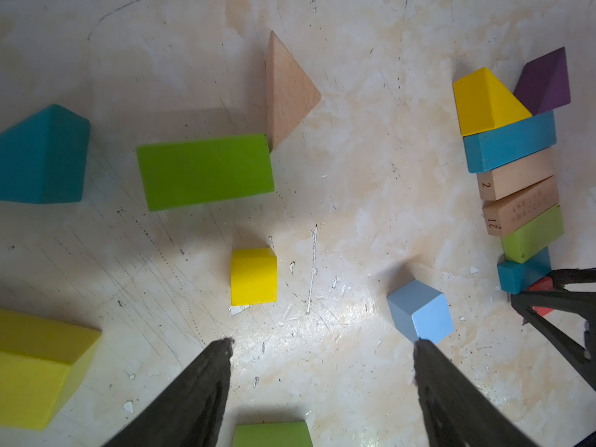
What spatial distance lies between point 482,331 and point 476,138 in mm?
164

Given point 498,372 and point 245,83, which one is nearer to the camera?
point 245,83

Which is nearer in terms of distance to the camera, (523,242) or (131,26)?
(131,26)

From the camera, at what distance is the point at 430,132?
0.614ft

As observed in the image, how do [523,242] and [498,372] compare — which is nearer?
[523,242]

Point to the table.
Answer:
(344, 310)

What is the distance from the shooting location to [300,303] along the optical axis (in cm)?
17.6

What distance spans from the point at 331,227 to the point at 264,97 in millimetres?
91

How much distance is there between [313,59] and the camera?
0.527ft

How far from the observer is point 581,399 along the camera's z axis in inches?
10.59

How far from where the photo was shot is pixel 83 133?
132mm

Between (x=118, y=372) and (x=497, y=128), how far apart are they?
302 mm

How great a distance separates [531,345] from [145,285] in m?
0.347

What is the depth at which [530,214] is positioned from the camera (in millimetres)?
202

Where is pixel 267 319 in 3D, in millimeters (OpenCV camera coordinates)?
(-20, 60, 172)

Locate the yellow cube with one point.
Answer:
(254, 277)

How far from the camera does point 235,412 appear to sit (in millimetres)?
173

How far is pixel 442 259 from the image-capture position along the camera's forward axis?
0.663ft

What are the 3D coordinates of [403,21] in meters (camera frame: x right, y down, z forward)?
(0.078, -0.139, 0.173)
